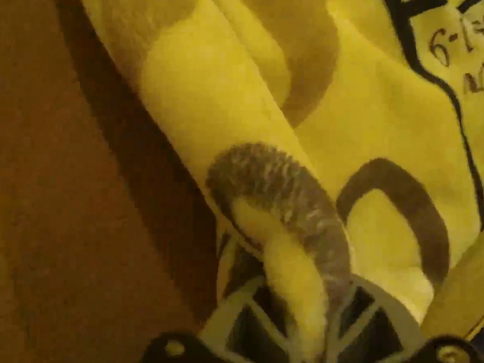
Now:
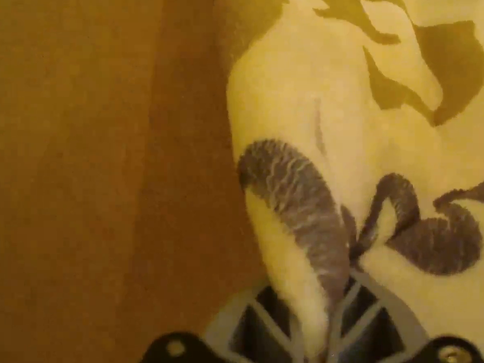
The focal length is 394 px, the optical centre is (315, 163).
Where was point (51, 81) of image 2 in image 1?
out of view
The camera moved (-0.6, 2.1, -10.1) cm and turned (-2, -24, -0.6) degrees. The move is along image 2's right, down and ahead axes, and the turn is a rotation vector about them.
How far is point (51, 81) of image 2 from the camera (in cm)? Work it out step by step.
Same point in image 1: out of view, so can't triangulate
Estimated depth: about 24.3 cm
